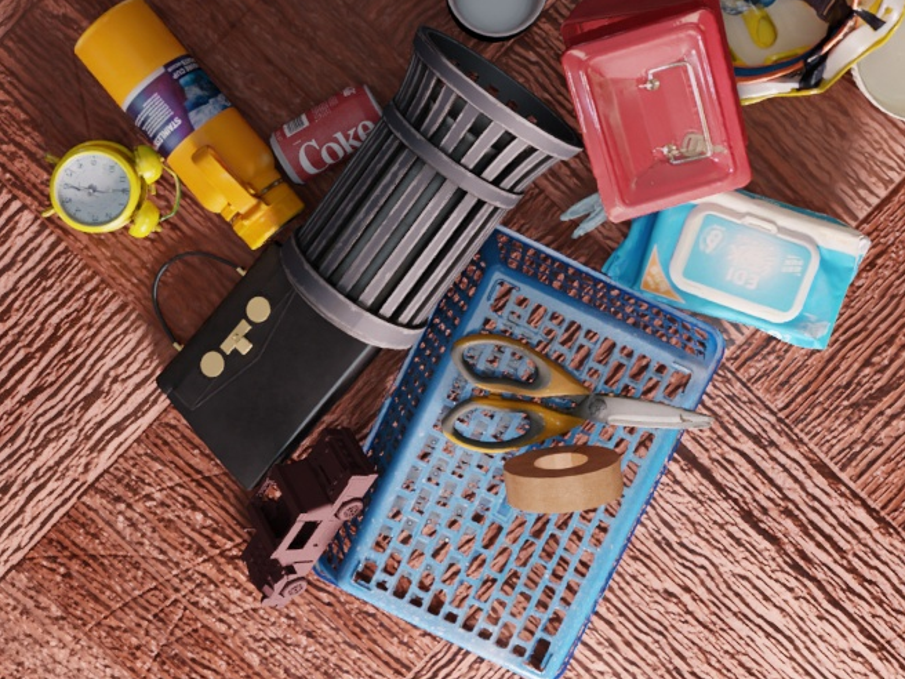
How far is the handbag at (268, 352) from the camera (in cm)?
112.4
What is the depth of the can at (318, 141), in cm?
110.7
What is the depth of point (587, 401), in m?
1.03
